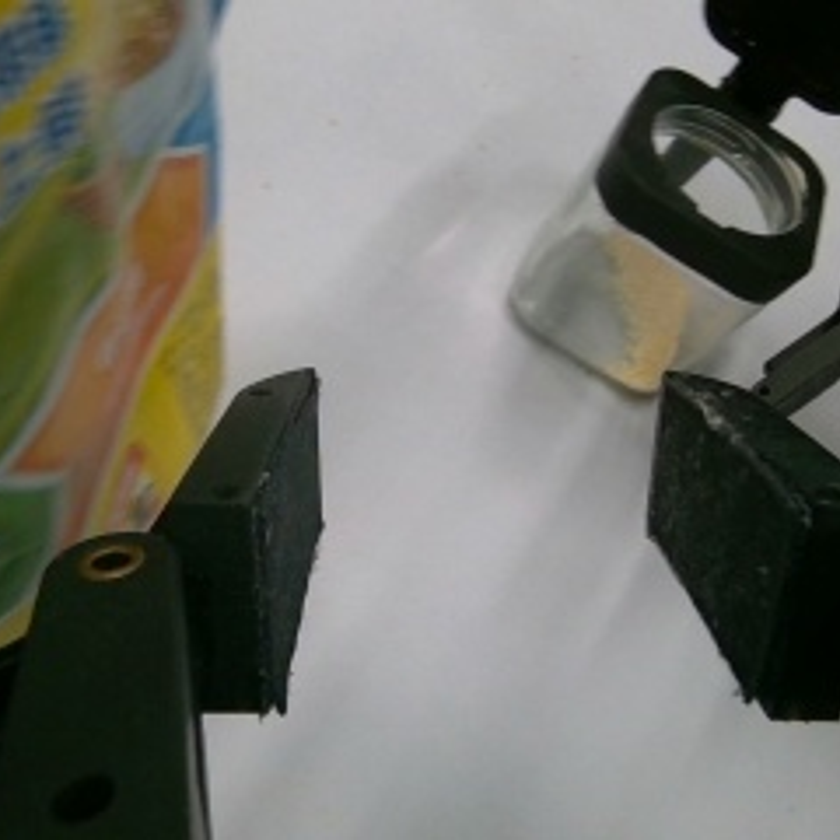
**Question:** For the longest reach from an image edge to the black lid, should the arm enter from the right or left edge?
1. left 2. right
**Answer:** 1.

**Question:** If only the left half of the picture were blacked out, would the black lid be mostly blacked out too?
1. yes 2. no
**Answer:** 2.

